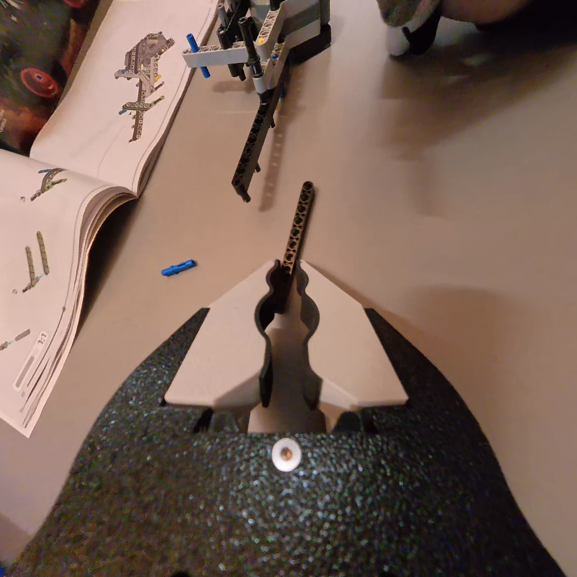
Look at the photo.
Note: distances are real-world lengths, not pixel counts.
As the crow flies, point (x=361, y=335) to point (x=67, y=300) is 21 cm.
The estimated depth of point (x=475, y=373) from the camera is 12 cm.
For point (x=227, y=196) versus point (x=440, y=282), the deeper object is point (x=227, y=196).
Seen from the camera, point (x=50, y=309) lies at a depth of 18 cm.
In this image, the depth of point (x=361, y=335) is roughly 8 cm.
